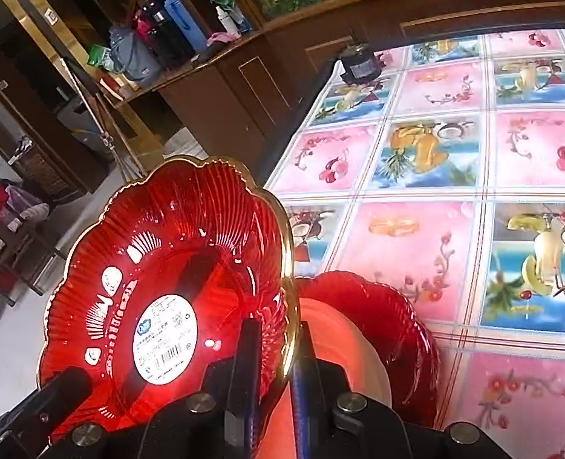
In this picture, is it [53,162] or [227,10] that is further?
[53,162]

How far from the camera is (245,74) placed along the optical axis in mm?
1517

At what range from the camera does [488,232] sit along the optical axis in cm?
30.1

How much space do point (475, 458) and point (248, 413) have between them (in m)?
0.053

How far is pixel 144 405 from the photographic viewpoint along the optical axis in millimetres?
153

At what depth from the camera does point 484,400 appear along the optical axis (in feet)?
0.700

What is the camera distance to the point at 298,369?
0.096 meters

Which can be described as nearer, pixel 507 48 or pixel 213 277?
pixel 213 277

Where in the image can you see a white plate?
(339, 355)

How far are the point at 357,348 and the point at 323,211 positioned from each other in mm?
251

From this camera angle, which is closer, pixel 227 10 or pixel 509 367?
pixel 509 367

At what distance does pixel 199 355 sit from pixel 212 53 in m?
1.555

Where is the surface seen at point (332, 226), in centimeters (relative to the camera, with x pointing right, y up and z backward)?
(5.5, 0.3, -40.6)

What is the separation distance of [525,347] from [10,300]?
3837 millimetres

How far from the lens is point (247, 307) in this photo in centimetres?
15.0

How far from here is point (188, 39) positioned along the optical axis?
159.0 cm

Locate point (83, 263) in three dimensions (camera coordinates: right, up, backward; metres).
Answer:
(-0.117, -0.020, -0.196)

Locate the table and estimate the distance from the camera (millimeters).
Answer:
(551,348), 208 millimeters

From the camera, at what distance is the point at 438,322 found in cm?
27.4
